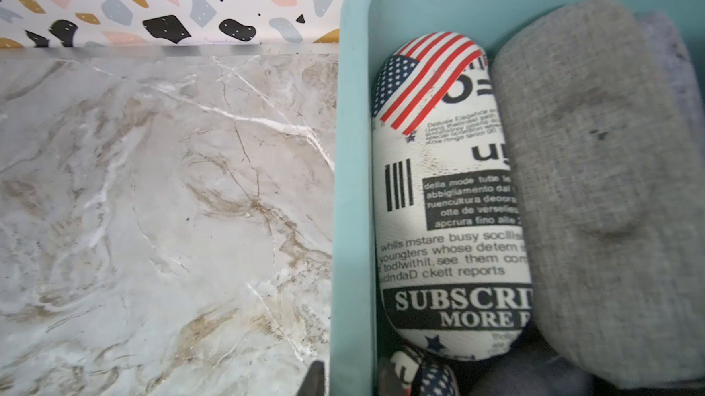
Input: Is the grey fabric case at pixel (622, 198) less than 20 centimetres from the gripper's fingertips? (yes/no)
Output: Yes
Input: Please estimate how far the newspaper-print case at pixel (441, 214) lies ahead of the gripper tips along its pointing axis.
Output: Something like 3.8 centimetres.
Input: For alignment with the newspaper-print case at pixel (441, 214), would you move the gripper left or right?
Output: Easy: right.
